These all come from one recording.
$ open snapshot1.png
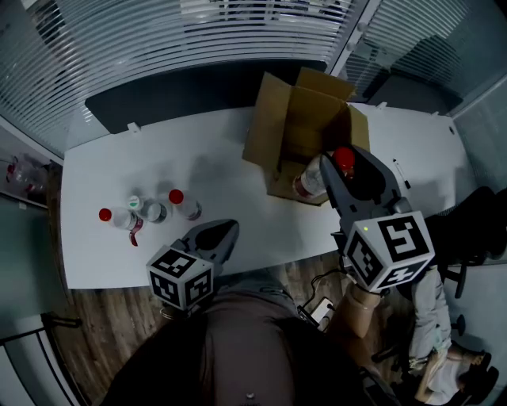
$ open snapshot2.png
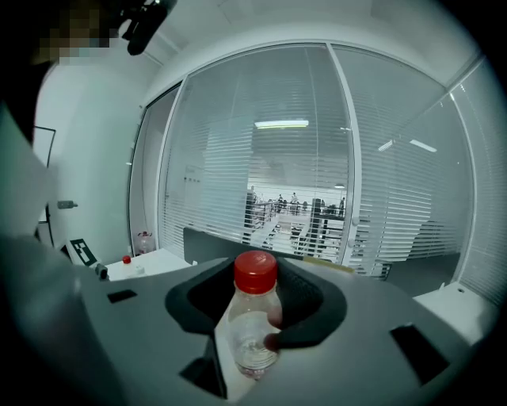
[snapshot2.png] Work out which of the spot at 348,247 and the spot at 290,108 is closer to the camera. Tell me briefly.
The closer one is the spot at 348,247.
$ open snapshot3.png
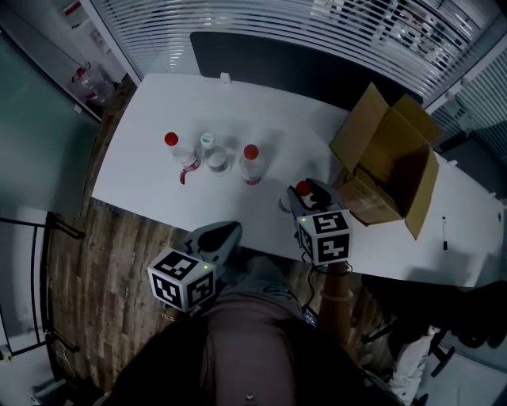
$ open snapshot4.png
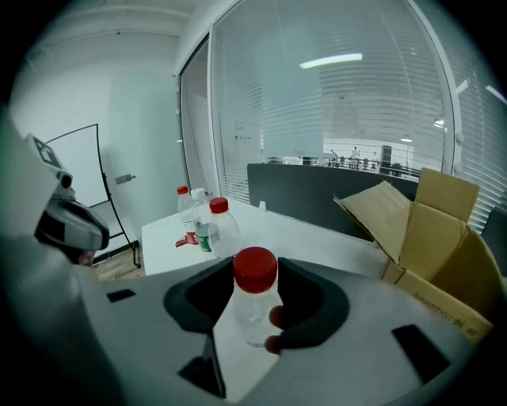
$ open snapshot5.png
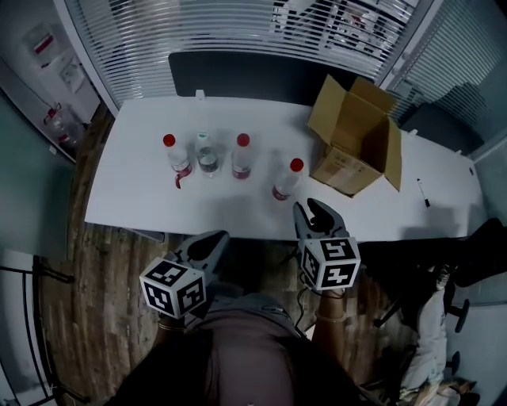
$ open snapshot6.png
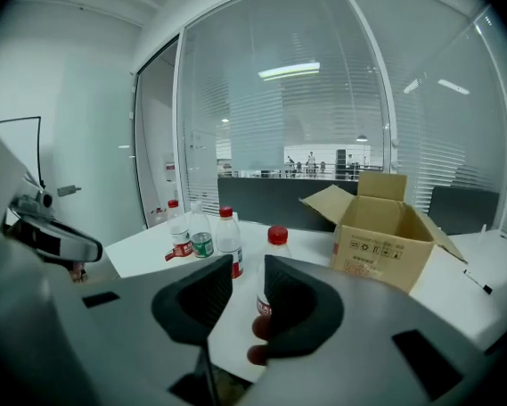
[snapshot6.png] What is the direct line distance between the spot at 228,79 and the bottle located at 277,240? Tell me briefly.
Just about 89.7 cm.
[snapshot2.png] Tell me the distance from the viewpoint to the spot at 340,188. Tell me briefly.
Depth: 44.7 cm.
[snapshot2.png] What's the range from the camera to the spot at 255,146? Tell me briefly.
Close to 58.0 cm.
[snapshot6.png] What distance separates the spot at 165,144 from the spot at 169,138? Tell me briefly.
That's roughly 13.4 cm.
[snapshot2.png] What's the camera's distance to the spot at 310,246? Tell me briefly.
The depth is 49.1 cm.
